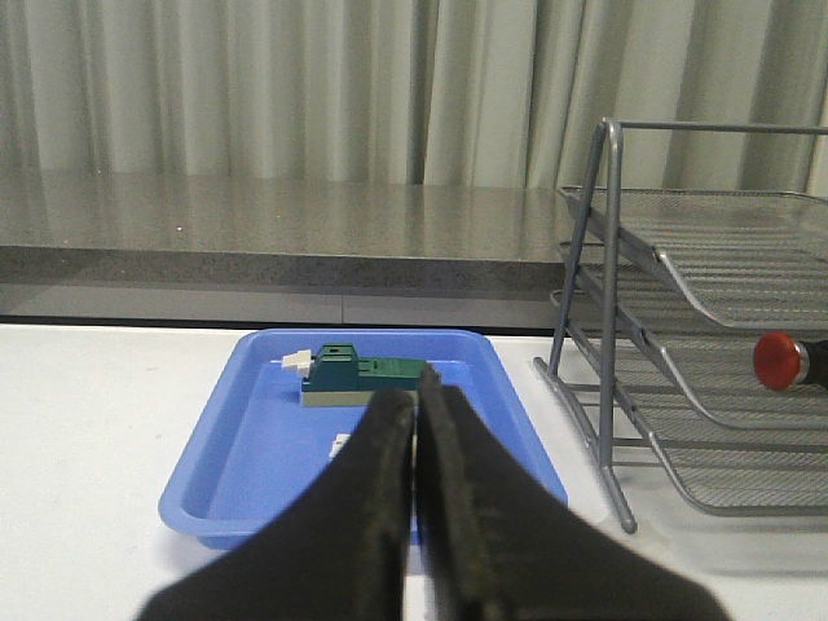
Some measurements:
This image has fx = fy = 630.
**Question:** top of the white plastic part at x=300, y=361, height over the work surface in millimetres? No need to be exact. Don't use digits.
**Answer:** Forty-two millimetres.

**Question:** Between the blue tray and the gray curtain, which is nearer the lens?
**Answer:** The blue tray.

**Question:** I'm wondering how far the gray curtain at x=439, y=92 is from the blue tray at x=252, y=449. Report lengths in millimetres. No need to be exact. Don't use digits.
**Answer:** Nine hundred thirty-eight millimetres.

